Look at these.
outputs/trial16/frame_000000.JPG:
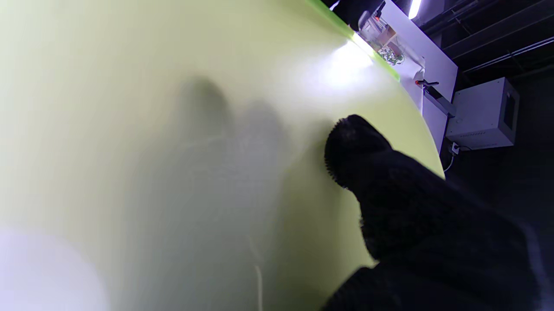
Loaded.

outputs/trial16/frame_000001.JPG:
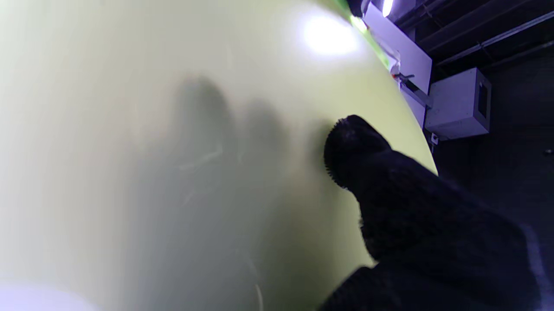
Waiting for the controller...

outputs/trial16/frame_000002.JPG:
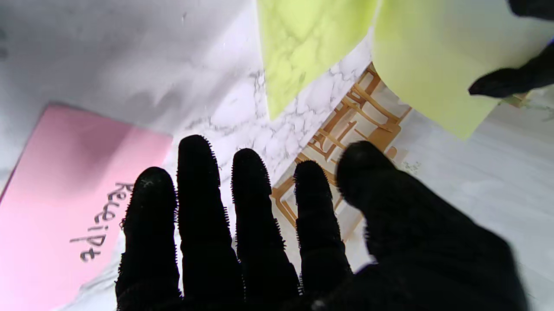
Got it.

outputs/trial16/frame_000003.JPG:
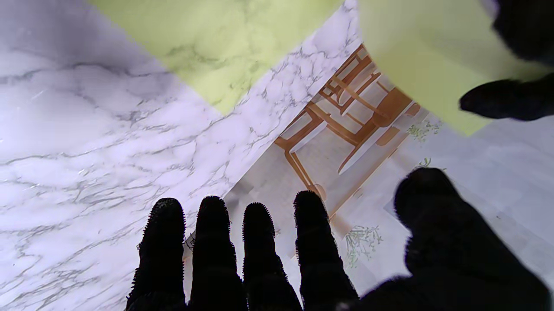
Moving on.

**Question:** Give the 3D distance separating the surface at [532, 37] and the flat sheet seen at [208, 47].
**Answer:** Going straight from the surface at [532, 37] to the flat sheet seen at [208, 47] covers 0.19m.

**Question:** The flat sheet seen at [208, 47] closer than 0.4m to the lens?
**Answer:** yes

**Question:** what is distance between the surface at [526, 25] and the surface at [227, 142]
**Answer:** Straight-line distance, the surface at [526, 25] to the surface at [227, 142]: 0.30m.

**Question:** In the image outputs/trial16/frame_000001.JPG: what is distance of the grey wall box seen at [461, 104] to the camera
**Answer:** From the look of it, the grey wall box seen at [461, 104] is 2.08m from the camera.

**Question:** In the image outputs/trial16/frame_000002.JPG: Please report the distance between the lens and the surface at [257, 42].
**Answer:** The surface at [257, 42] has a depth from the camera of 0.18m.

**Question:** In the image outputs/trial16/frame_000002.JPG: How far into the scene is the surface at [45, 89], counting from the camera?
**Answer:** Measured from the camera, the surface at [45, 89] is 0.10m away.

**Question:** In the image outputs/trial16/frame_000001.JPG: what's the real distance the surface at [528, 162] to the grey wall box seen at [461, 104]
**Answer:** The distance separating the surface at [528, 162] and the grey wall box seen at [461, 104] is roughly 0.67m.

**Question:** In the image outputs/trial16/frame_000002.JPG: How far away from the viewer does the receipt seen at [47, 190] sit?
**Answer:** The scene depth at the receipt seen at [47, 190] is 0.12m.

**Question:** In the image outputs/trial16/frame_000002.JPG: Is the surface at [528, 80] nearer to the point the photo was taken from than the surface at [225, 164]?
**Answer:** yes

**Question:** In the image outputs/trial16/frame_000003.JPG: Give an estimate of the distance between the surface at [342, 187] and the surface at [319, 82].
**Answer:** The Euclidean distance from the surface at [342, 187] to the surface at [319, 82] measures 0.27m.

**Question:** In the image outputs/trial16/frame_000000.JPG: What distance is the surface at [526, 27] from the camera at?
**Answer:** The surface at [526, 27] appears at a camera distance of 1.73m.

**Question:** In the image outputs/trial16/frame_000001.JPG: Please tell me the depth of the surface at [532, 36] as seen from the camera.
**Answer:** Relative to the camera, the surface at [532, 36] sits at a depth of 1.77m.

